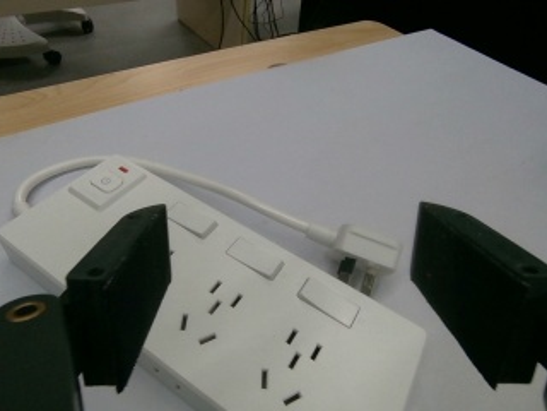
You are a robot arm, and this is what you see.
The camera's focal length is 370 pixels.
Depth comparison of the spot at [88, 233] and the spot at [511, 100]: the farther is the spot at [511, 100].
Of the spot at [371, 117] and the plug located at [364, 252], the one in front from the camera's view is the plug located at [364, 252].
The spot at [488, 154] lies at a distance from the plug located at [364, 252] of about 209 mm.
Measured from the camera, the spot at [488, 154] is 340 mm away.
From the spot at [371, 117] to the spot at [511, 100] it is 181 mm.
